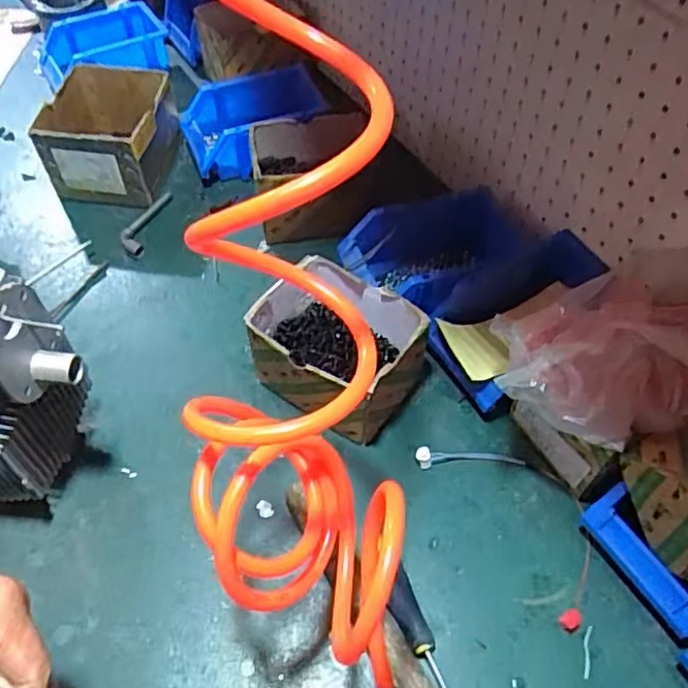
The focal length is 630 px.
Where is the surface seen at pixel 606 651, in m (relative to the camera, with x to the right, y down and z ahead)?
(0.209, 0.245, 0.504)

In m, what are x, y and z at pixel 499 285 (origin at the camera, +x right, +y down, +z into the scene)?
(0.157, -0.059, 0.641)

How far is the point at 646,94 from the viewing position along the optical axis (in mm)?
524

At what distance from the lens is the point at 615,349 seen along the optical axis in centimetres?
42.6

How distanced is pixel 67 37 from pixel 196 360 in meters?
0.617

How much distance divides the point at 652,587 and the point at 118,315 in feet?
1.923

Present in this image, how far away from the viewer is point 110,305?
72.2 cm

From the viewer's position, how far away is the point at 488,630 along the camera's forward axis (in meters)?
0.511

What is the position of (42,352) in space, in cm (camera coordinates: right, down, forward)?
(-22.2, 0.6, 46.6)

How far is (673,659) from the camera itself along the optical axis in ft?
1.636

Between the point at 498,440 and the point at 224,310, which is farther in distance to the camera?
the point at 224,310

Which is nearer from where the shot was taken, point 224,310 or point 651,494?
point 651,494

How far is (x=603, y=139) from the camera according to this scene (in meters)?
0.581

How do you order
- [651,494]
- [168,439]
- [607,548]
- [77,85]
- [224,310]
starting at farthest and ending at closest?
[77,85]
[224,310]
[168,439]
[607,548]
[651,494]

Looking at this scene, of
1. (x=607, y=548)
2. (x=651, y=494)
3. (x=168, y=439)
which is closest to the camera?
(x=651, y=494)

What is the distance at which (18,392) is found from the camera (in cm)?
45.6

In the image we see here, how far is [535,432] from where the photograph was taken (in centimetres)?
59.0

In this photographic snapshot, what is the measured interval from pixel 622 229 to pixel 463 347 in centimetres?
19.1

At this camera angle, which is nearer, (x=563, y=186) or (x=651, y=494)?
(x=651, y=494)

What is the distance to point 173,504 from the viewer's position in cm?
57.1

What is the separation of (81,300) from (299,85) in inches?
16.08

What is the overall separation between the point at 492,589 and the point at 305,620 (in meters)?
0.159

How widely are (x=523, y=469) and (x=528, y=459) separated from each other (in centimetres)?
1.2
